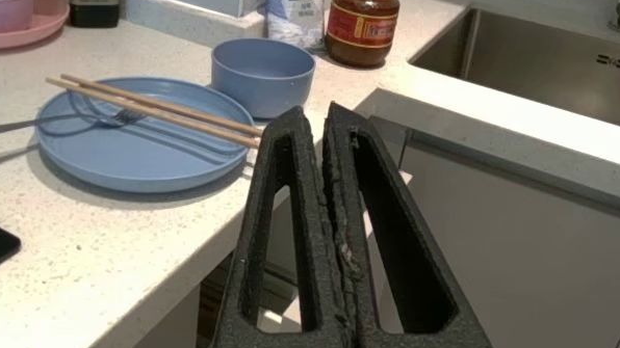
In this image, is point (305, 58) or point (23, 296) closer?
point (23, 296)

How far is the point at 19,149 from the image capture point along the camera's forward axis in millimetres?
594

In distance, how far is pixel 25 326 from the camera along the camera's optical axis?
42.2 centimetres

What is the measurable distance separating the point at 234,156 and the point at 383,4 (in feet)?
1.143

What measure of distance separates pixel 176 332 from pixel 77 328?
18.7 centimetres

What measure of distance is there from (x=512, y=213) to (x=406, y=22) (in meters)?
0.376

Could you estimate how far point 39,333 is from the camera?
0.419 meters

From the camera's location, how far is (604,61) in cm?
116.9

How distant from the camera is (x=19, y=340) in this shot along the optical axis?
0.413 m

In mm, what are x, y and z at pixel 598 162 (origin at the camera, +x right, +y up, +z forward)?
(317, 14, 772)

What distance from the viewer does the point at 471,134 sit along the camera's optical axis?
0.822 meters

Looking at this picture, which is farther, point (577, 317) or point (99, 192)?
point (577, 317)

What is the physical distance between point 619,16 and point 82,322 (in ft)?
3.388

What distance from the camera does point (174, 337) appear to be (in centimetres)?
60.6

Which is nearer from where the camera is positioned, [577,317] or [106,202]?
[106,202]

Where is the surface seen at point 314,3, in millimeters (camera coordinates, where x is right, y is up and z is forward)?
(2, 223, 870)

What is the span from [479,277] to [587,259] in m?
0.138

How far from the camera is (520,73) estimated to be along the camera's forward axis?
4.056ft

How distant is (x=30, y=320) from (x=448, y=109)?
0.550 meters

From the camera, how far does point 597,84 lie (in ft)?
3.904

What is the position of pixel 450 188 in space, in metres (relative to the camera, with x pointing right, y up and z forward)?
(0.176, -0.017, 0.881)
